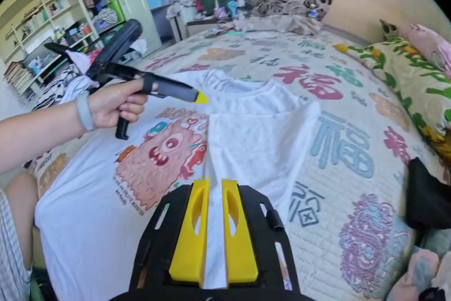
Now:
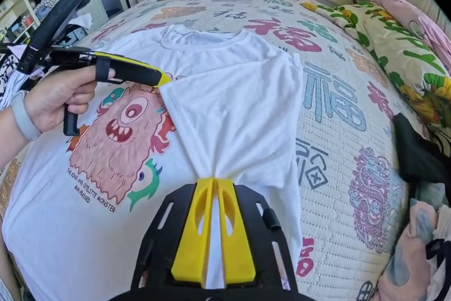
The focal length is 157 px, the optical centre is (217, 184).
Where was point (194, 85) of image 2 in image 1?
[221, 130]
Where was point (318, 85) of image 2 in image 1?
[329, 133]
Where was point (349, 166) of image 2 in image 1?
[345, 210]
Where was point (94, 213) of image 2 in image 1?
[127, 214]
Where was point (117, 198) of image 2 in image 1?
[147, 206]
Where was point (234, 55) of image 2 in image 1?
[259, 105]
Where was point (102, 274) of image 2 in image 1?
[119, 259]
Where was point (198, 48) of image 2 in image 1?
[230, 95]
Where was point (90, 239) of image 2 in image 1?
[119, 231]
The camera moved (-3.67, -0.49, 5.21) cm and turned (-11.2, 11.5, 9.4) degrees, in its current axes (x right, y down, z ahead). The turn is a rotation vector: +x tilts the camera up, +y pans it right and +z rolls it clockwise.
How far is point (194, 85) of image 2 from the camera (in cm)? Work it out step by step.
Same point in image 1: (221, 130)
Lens distortion: too large to triangulate
Depth ≈ 21.8 cm
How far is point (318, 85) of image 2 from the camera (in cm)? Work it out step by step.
Same point in image 1: (329, 133)
Lens distortion: too large to triangulate
Depth ≈ 22.5 cm
